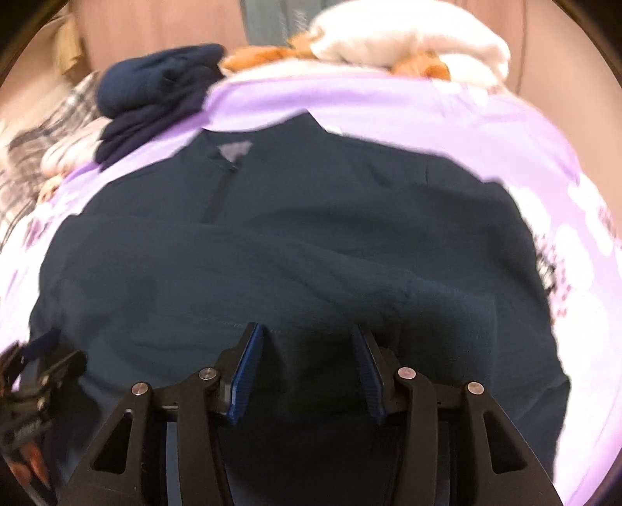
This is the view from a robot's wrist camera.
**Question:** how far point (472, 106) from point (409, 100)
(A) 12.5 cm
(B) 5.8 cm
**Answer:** (A) 12.5 cm

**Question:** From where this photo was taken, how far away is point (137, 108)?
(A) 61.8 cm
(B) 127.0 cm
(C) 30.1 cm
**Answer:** (C) 30.1 cm

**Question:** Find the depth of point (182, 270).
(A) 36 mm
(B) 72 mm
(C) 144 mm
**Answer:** (C) 144 mm

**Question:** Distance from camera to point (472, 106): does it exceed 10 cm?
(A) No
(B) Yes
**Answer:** (B) Yes

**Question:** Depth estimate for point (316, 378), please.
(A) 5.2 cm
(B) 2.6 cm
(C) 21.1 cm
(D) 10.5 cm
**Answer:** (D) 10.5 cm

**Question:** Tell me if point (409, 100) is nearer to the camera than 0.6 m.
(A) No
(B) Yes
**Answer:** (B) Yes

